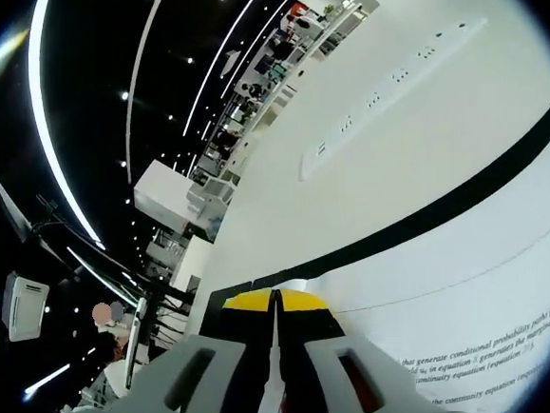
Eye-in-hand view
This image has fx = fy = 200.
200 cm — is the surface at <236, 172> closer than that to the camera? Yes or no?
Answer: No.
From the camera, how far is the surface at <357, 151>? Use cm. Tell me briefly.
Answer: In camera coordinates, the surface at <357, 151> has a depth of 14.7 cm.
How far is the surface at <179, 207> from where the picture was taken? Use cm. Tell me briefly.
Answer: From the lens, the surface at <179, 207> is about 399.8 cm away.
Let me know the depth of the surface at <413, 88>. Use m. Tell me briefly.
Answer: In this image, the depth of the surface at <413, 88> is roughly 0.108 m.
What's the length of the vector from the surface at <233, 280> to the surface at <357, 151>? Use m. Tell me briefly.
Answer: The straight-line distance between the surface at <233, 280> and the surface at <357, 151> is 0.218 m.
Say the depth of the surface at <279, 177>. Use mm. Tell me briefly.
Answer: The surface at <279, 177> has a depth from the camera of 300 mm.
